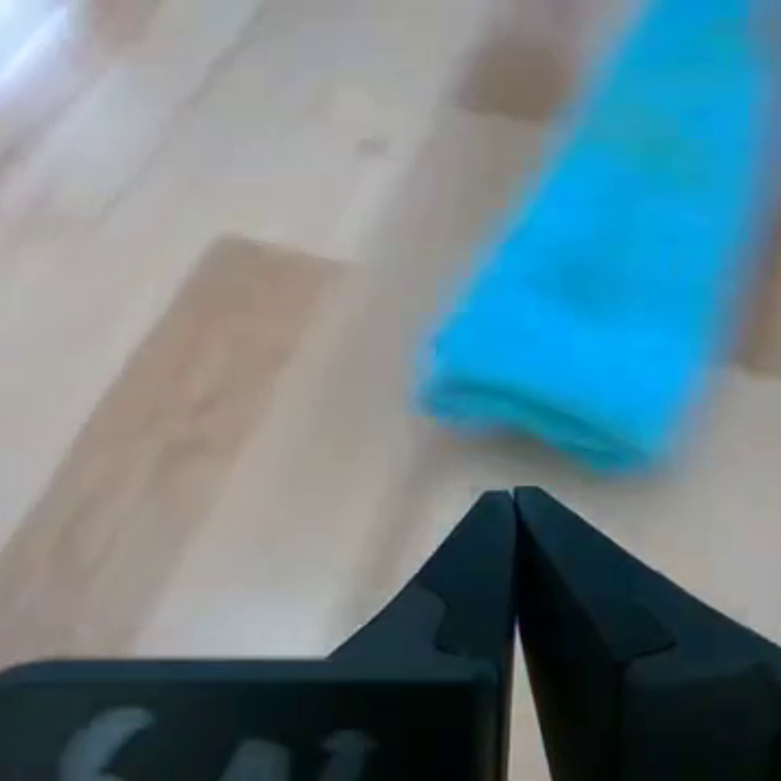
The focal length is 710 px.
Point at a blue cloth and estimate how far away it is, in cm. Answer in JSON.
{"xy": [578, 339], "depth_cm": 18.2}
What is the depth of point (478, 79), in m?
0.257
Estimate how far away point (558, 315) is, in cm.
18.5
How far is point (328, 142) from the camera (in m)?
0.248
